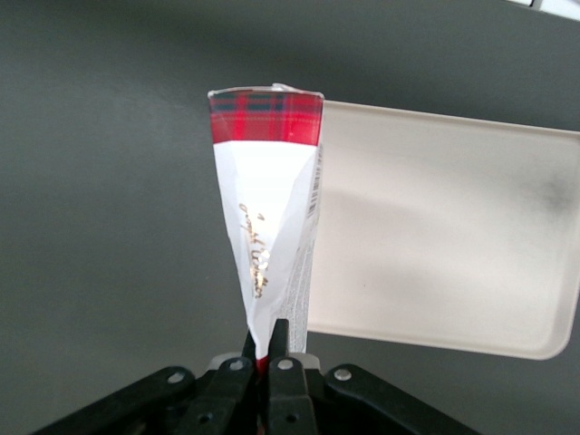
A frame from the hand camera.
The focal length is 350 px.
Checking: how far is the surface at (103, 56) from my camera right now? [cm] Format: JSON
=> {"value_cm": 40.9}
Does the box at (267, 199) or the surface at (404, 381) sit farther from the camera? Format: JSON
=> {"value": "surface at (404, 381)"}
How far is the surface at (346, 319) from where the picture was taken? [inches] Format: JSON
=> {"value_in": 16.7}
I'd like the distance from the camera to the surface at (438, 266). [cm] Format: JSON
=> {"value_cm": 41.6}
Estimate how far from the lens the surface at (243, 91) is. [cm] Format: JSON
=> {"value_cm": 12.7}
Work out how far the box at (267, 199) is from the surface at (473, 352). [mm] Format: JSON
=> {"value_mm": 412}
